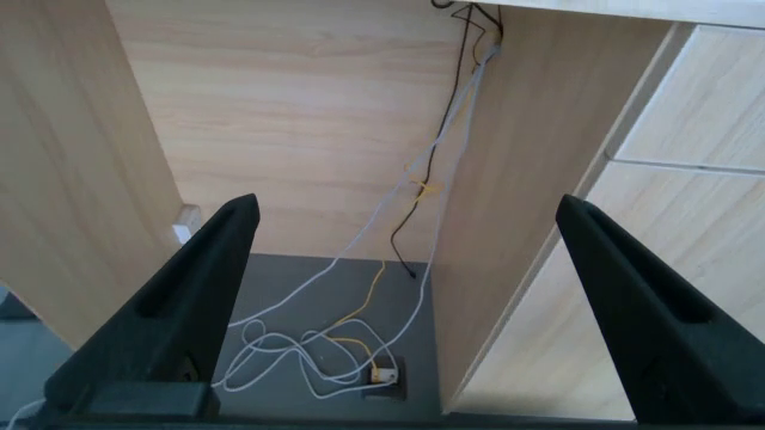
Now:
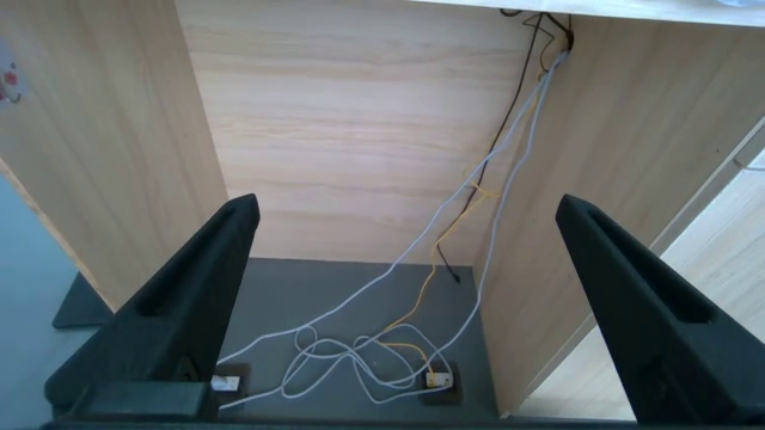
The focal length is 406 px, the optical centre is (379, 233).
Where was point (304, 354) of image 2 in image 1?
[250, 347]
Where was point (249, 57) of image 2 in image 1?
[182, 47]
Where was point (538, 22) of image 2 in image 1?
[468, 14]
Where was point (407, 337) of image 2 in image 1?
[355, 332]
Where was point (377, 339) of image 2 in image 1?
[325, 334]
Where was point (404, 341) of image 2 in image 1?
[351, 336]
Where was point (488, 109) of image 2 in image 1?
[428, 103]
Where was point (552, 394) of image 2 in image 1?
[484, 390]
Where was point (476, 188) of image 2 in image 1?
[419, 182]
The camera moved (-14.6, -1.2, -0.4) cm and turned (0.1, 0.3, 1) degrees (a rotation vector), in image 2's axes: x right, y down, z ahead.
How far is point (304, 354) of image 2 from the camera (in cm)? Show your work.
Same point in image 1: (250, 347)
Lens distortion: small
With the camera's turn undone = (250, 347) rotated by (-0.1, -0.3, -1) degrees = (250, 350)
Disparity in x = 250 - 304 = -54 px
Pixels from centre = 250 - 379 = -129 px
Depth = (focal length * move right - pixels from centre * move ahead) / disparity = (406 * (-14.6) - (-129) * (-0.4)) / (-54) = (-5927.6 - 51.6) / (-54) = -5979.2 / (-54) = 110.7 cm
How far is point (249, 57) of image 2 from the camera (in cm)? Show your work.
Same point in image 1: (182, 47)
Lens distortion: small
With the camera's turn undone = (182, 47) rotated by (-0.1, -0.3, -1) degrees = (176, 51)
Disparity in x = 176 - 249 = -73 px
Pixels from centre = 176 - 379 = -203 px
Depth = (focal length * move right - pixels from centre * move ahead) / disparity = (406 * (-14.6) - (-203) * (-0.4)) / (-73) = (-5927.6 - 81.2) / (-73) = -6008.8 / (-73) = 82.3 cm
